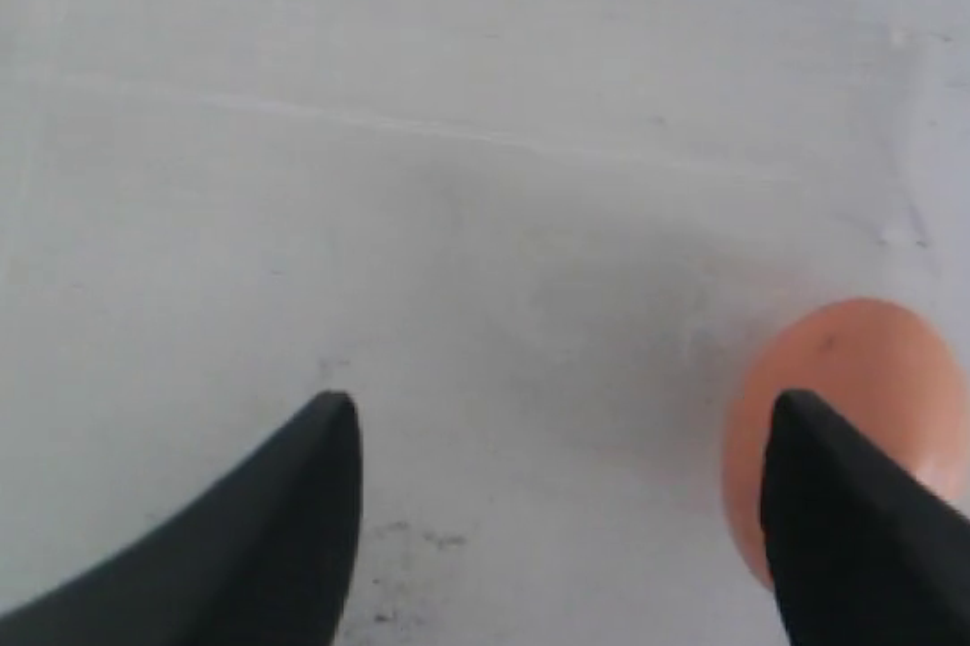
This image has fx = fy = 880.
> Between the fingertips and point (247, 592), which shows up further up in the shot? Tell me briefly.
In the shot, the fingertips appear further up.
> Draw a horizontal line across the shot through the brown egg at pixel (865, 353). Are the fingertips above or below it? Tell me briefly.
In the shot, the fingertips are below the brown egg at pixel (865, 353).
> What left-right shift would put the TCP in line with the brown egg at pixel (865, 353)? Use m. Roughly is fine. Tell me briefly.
0.05 metres right, more or less.
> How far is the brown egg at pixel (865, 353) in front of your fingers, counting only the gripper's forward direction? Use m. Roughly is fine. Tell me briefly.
That'd be 0.04 metres.
